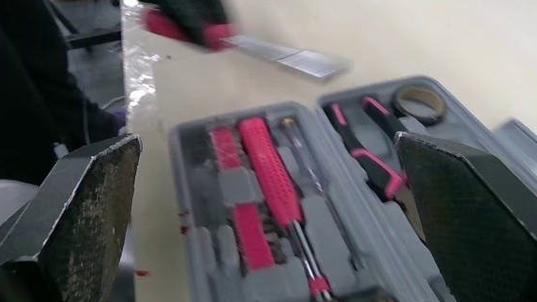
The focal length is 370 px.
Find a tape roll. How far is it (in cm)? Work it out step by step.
Location: (413, 93)
Edges: (396, 91), (444, 116)
Span in the image = sqrt((444 - 396)^2 + (116 - 91)^2) = 54 px
Physical span ≈ 4.4 cm
Distance from the camera = focal length * physical span / span in the image = 370 * 4.4 / 54 = 30.1 cm
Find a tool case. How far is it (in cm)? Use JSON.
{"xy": [239, 293], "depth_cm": 21.4}
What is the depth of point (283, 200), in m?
0.255
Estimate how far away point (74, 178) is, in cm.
6.6
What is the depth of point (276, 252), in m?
0.234
